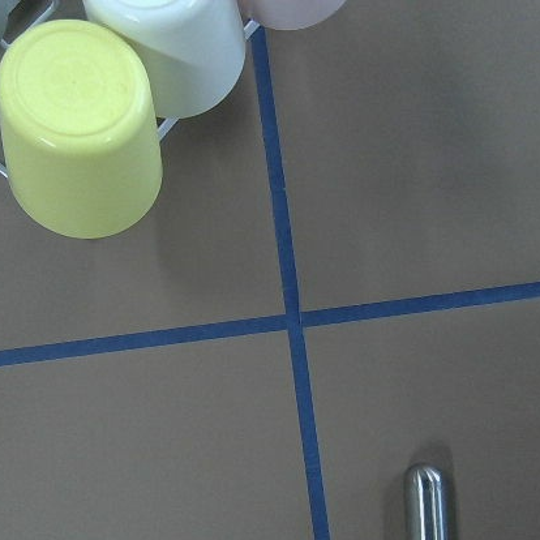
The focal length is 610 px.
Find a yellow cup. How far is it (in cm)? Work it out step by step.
Position in the image: (73, 85)
Endpoints: (3, 140), (154, 117)
Size in pixels = √((154 - 3)² + (140 - 117)²) = 153 px
Real size ≈ 6.0 cm
Distance from the camera = focal length × real size / size in pixels = 610 × 6.0 / 153 = 23.9 cm
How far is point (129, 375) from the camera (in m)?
0.38
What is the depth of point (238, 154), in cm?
38.4
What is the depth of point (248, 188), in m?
0.38
